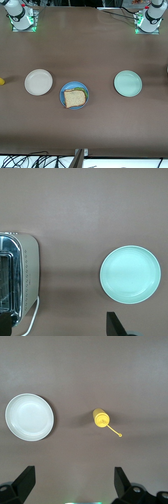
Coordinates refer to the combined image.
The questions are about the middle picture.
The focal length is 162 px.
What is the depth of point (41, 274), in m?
0.582
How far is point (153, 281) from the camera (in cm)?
54.5
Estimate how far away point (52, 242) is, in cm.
56.7
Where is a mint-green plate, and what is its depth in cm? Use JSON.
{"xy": [130, 273], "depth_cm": 55.4}
